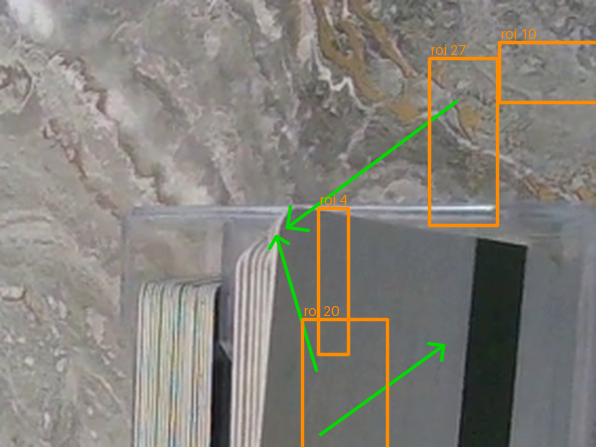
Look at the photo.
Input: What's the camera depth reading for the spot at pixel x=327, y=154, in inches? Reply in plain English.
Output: The spot at pixel x=327, y=154 sits 7.6 in from the camera.
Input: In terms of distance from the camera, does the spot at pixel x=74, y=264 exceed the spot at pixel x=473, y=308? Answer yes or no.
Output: Yes.
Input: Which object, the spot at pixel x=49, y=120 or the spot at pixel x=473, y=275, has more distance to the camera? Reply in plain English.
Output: As for the spot at pixel x=49, y=120 and the spot at pixel x=473, y=275, the farther away is the spot at pixel x=49, y=120.
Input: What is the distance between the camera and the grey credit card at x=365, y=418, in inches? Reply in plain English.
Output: The grey credit card at x=365, y=418 lies at roughly 3.8 in from the camera.
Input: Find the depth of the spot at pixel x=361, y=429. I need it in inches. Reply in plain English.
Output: The distance from the camera to the spot at pixel x=361, y=429 is 3.8 in.
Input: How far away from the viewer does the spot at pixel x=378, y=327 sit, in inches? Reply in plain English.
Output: In camera coordinates, the spot at pixel x=378, y=327 has a depth of 3.9 in.
